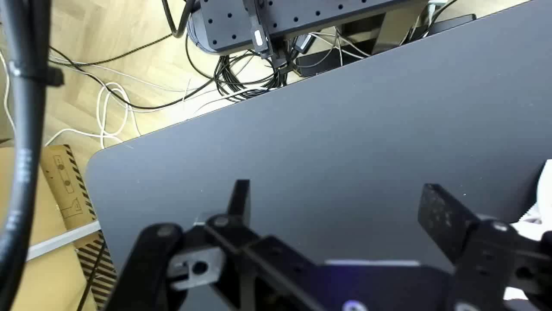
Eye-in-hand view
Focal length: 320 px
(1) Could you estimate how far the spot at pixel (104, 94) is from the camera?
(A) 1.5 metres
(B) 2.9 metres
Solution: (A) 1.5 metres
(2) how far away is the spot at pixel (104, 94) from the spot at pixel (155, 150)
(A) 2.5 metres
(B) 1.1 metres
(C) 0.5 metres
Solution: (B) 1.1 metres
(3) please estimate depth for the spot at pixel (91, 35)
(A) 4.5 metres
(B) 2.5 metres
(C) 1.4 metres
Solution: (C) 1.4 metres
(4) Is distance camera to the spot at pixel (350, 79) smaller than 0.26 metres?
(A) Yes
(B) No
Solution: (B) No
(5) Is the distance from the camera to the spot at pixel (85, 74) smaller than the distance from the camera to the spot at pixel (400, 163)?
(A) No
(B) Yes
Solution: (A) No
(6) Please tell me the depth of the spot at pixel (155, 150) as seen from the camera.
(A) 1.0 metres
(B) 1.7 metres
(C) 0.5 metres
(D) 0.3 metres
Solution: (C) 0.5 metres
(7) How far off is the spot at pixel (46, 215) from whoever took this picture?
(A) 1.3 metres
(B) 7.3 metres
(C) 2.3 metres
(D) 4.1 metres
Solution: (A) 1.3 metres
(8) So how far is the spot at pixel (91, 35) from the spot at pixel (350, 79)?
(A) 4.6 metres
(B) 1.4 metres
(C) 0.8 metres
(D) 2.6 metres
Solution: (B) 1.4 metres
